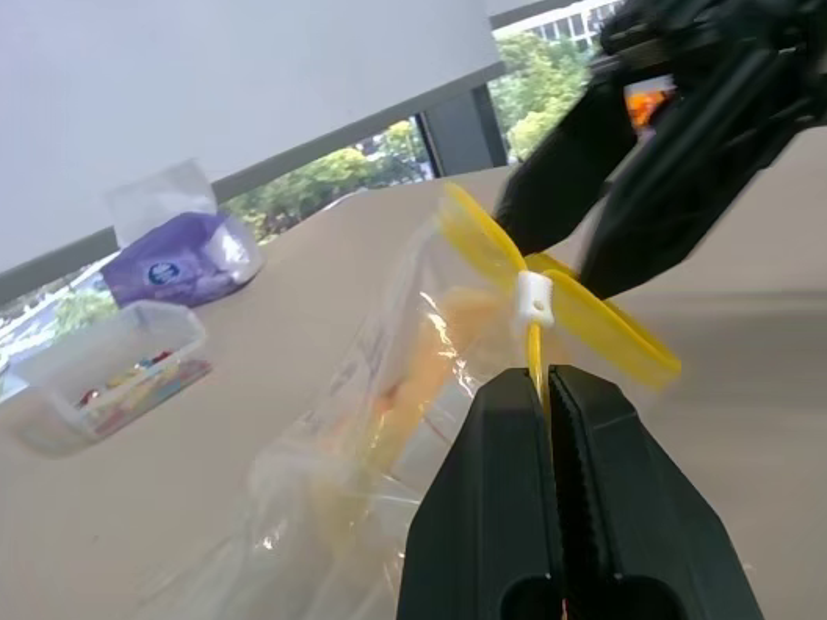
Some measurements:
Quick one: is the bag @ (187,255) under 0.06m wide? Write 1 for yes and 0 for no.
0
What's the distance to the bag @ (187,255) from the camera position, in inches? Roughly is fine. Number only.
21
